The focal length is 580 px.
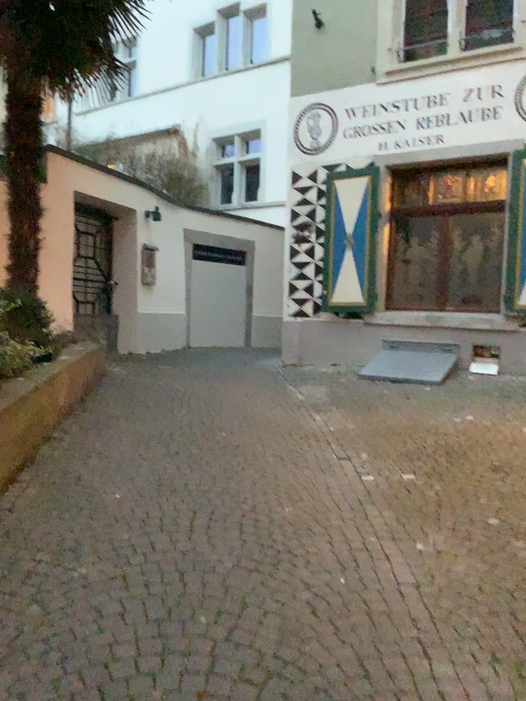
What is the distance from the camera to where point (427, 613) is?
226cm

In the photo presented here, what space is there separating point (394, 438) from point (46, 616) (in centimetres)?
323

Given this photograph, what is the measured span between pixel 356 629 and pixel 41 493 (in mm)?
1824

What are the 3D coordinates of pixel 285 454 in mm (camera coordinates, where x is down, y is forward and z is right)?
(801, 4160, 165)

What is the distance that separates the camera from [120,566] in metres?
2.40

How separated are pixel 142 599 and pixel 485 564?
5.05ft

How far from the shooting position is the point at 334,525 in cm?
301

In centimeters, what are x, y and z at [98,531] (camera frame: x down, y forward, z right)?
(88, 271, -76)

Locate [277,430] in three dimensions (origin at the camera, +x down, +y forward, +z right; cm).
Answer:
(72, 482, 12)

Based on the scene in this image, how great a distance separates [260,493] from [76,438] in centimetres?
153

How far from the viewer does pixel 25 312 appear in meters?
4.57

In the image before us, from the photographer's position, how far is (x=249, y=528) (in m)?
2.88

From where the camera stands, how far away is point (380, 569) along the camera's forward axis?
8.49ft

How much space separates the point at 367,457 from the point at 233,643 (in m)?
2.40

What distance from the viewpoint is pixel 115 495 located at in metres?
3.15

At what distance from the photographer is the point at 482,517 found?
3.16 m

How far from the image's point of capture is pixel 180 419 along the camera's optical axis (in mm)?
4938
